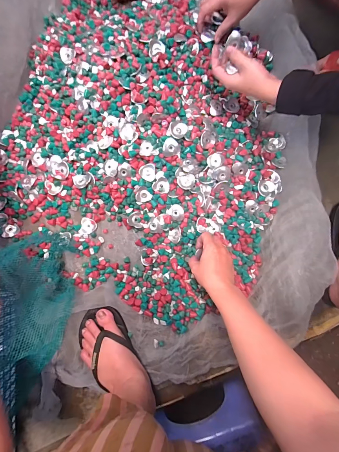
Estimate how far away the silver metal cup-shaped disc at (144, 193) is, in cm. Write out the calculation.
Edges: (135, 195), (152, 195)
Physical span: about 3.7 cm
Apparent span = 152 - 135 = 17 px
Focal length: about 250 px
Depth = focal length * physical span / apparent span = 250 * 3.7 / 17 = 54.4 cm
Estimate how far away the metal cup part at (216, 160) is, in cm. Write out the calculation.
Edges: (207, 164), (224, 157)
Physical span: about 3.8 cm
Apparent span = sqrt((224 - 207)^2 + (164 - 157)^2) = 18 px
Depth = focal length * physical span / apparent span = 250 * 3.8 / 18 = 52.8 cm
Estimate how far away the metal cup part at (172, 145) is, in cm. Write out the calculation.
Edges: (171, 137), (171, 156)
Physical span: about 3.9 cm
Apparent span = 156 - 137 = 19 px
Depth = focal length * physical span / apparent span = 250 * 3.9 / 19 = 51.3 cm
